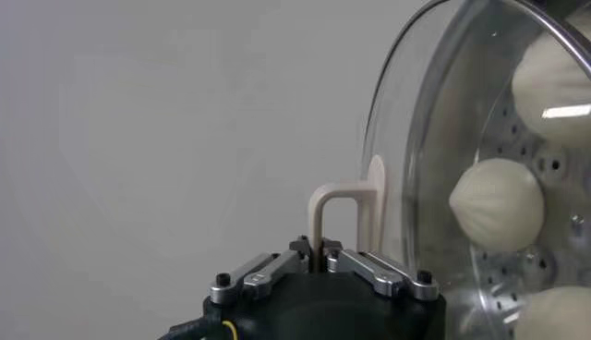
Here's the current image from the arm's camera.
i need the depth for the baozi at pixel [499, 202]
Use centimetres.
22.9 cm

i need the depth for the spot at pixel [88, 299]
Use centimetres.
57.5 cm

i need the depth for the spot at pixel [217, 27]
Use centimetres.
53.4 cm

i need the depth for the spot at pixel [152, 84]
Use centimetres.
54.7 cm

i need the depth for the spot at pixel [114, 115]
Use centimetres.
55.5 cm

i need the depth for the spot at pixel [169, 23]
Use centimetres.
53.9 cm

